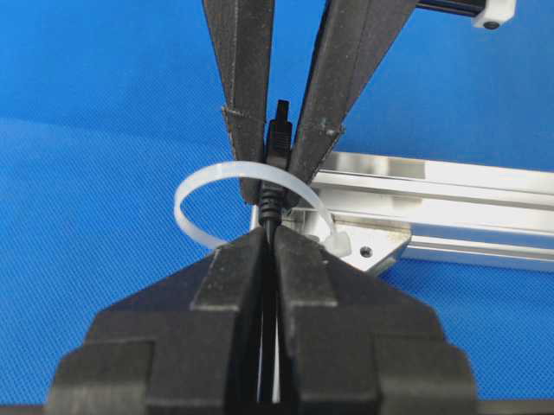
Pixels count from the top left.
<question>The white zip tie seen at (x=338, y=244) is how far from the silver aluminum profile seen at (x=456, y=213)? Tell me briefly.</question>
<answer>Just about 5.0 cm.</answer>
